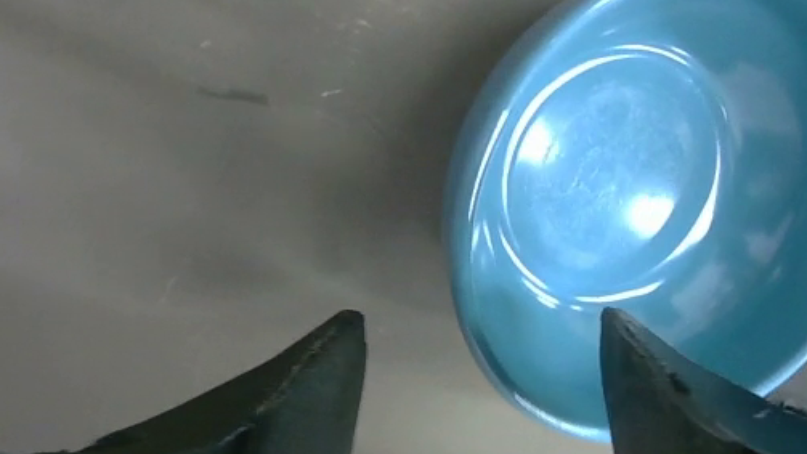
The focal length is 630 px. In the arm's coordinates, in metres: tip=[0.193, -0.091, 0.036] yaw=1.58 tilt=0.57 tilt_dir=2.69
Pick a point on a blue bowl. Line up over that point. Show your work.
Blue bowl: at (681, 156)
Where the gripper would land: (480, 325)
Gap right in the picture ≈ 0.068 m
Gap up in the picture ≈ 0.029 m
Picture right, in the arm's axes = (cos(yaw), sin(yaw)) = (cos(1.58), sin(1.58)) = (-0.009, 1.000)
Picture up, in the arm's axes = (-sin(yaw), cos(yaw)) = (-1.000, -0.009)
Move = gap right × picture right + gap up × picture up = 0.068 × (-0.009, 1.000) + 0.029 × (-1.000, -0.009) = (-0.030, 0.068) m
Goal = tip + move = (0.193, -0.091) + (-0.030, 0.068) = (0.163, -0.023) m
Distance to move = √((-0.030)² + 0.068²) = 0.074 m
Lined up already (within 0.02 m)? 0.074 ≥ 0.02, so no
